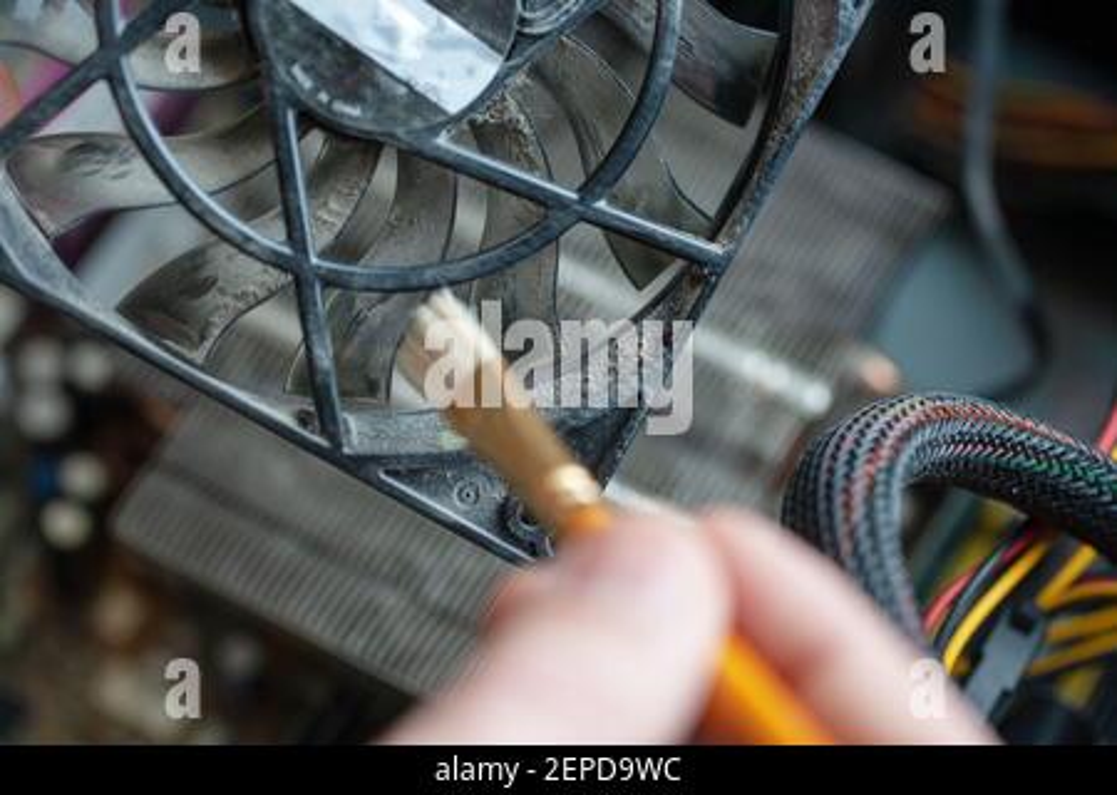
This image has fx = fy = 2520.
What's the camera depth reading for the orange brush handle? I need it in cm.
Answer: 29.0 cm
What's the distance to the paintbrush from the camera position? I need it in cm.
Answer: 30.2 cm
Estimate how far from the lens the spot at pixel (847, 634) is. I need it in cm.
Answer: 29.6 cm
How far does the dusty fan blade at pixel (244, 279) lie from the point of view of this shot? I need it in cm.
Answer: 39.8 cm
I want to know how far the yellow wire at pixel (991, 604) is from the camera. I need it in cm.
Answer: 41.2 cm
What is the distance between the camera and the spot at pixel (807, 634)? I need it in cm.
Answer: 29.7 cm
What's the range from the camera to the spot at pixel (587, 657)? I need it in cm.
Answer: 28.3 cm
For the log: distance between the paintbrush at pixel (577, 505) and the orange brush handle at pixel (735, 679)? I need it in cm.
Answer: 2.9 cm
